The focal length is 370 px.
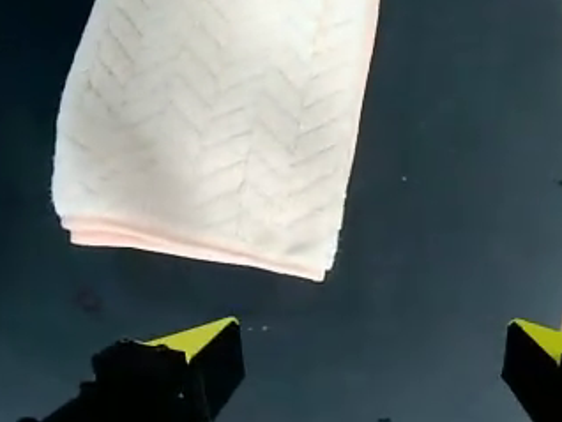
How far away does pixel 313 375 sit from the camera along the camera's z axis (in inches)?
9.49

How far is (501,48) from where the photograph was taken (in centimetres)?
25.8

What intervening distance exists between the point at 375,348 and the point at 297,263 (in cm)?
9.9

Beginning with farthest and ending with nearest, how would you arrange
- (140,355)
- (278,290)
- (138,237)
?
(278,290) → (138,237) → (140,355)

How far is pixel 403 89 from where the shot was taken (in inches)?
9.73

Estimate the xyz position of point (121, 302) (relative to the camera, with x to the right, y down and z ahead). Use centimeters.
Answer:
(-10.7, 5.8, 22.3)

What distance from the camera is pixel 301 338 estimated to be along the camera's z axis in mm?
240

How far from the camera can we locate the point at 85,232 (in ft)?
0.646

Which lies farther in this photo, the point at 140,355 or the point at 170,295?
the point at 170,295

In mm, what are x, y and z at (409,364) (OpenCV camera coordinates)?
(91, 117, 251)

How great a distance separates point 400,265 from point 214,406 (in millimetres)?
191

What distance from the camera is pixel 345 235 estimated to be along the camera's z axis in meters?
0.243

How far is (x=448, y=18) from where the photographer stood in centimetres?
25.1

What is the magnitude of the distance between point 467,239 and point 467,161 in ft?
0.199

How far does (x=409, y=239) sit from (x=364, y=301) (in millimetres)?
54

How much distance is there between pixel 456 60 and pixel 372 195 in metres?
0.132

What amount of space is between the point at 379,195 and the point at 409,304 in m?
0.083

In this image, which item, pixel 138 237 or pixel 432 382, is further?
pixel 432 382

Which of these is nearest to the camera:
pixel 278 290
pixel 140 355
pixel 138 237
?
pixel 140 355

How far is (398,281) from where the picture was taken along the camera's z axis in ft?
0.816

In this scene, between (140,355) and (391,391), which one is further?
(391,391)

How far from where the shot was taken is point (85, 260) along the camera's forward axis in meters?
0.219

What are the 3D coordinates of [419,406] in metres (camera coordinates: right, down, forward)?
(0.102, 0.159, 0.253)
